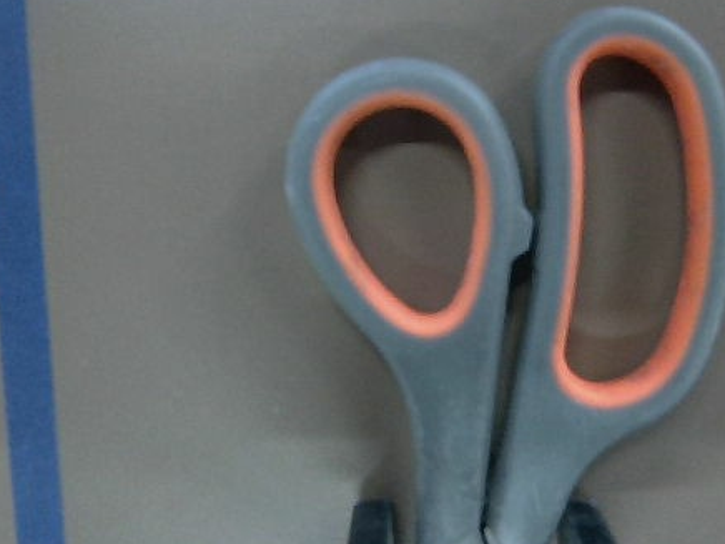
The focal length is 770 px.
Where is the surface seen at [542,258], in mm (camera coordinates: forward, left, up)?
(139, -33, 2)

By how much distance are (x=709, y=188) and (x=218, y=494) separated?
11.2 cm

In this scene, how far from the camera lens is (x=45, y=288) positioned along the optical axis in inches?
6.06

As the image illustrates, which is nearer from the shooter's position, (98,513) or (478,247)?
(478,247)

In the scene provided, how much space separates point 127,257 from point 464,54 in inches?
2.93

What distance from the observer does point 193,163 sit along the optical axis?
0.147 m

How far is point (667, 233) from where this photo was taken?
0.463 feet

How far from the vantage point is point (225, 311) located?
0.151 metres

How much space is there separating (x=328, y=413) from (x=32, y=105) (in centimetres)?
8.1

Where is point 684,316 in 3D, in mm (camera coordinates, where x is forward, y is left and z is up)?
(141, -60, -8)

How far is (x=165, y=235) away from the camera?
0.492 ft

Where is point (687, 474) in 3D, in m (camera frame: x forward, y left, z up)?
(0.148, -0.064, -0.040)

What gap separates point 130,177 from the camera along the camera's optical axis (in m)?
0.149

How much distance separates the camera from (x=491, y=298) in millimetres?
139

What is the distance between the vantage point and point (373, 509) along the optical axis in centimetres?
15.2

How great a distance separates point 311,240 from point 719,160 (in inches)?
3.00

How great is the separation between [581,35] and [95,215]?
96mm

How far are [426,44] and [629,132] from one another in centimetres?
4.1

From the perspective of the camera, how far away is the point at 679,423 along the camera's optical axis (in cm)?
14.7
